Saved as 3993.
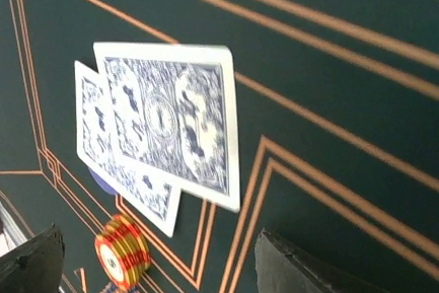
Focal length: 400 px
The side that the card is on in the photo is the left.
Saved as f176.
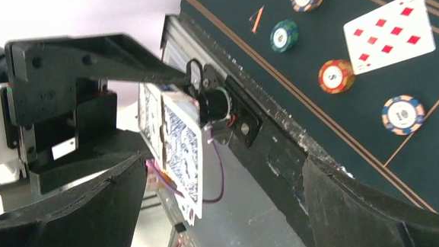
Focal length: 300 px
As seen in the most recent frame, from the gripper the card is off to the right.
